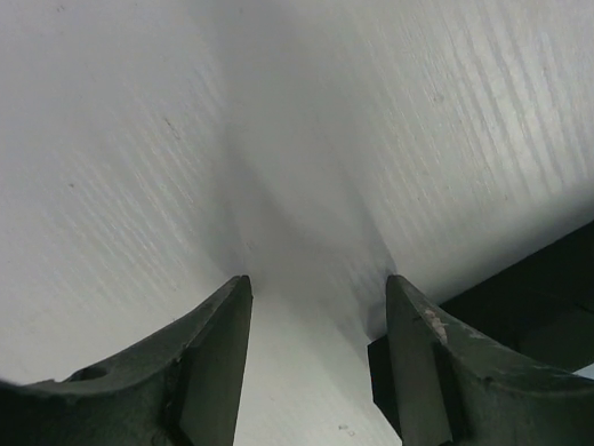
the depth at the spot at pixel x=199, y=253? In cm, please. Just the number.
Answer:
14.8
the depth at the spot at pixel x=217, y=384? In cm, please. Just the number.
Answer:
9.8
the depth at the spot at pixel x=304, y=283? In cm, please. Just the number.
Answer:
14.9
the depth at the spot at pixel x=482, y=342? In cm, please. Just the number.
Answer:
8.6
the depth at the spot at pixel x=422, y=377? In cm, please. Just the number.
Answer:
9.1
